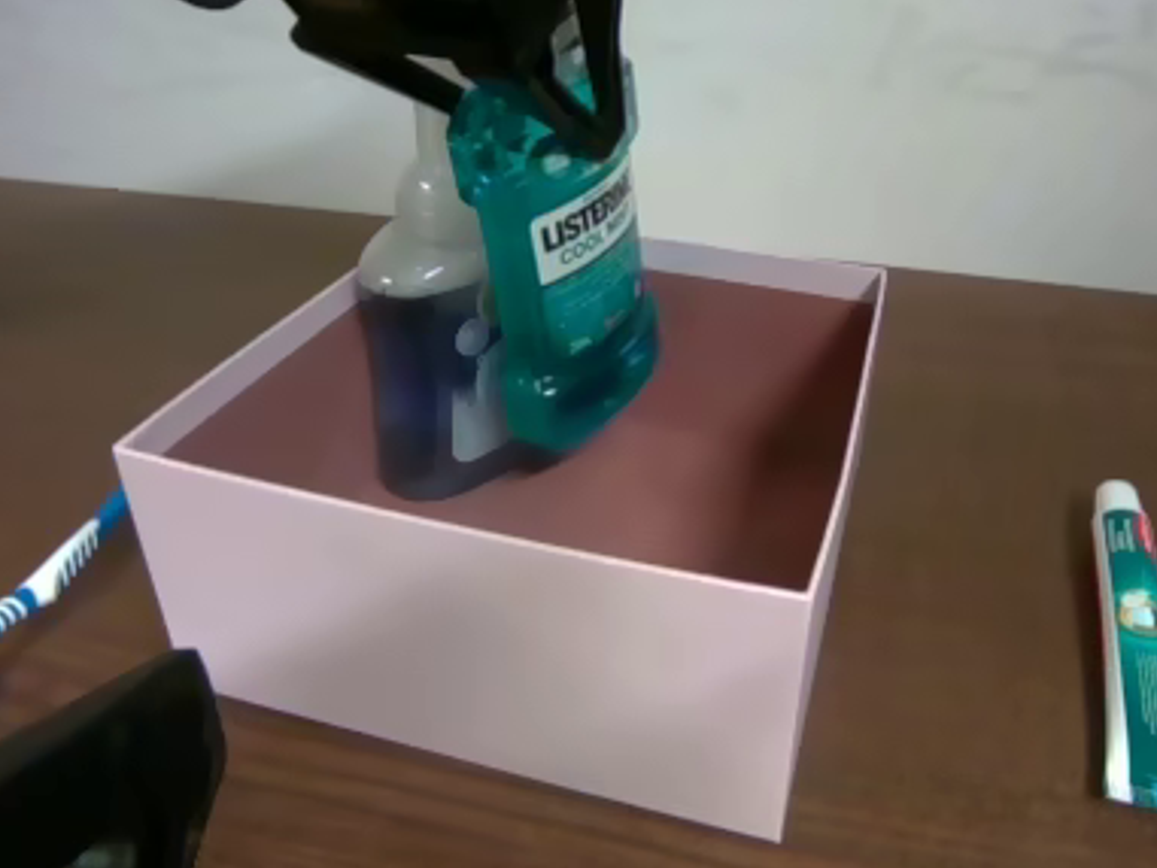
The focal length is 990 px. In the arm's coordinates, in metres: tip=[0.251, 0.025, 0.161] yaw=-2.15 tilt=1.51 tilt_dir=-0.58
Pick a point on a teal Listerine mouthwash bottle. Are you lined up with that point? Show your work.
Teal Listerine mouthwash bottle: at (557, 256)
Going straight down, the gripper lands: below the image
Gap right in the image ~ -0.046 m
Gap up in the image ~ 0.238 m
Image right, in the arm's axes = (cos(yaw), sin(yaw)) = (cos(-2.15), sin(-2.15)) = (-0.547, -0.837)
Image up, in the arm's axes = (-sin(yaw), cos(yaw)) = (0.837, -0.547)
Move = gap right * image right + gap up * image up = -0.046 * (-0.547, -0.837) + 0.238 * (0.837, -0.547) = (0.224, -0.092) m
New position = tip + move = (0.251, 0.025) + (0.224, -0.092) = (0.475, -0.067) m
Length of the move = sqrt(0.224**2 + (-0.092)**2) = 0.242 m
Lined up (within 0.02 m)? 0.242 >= 0.02, so no
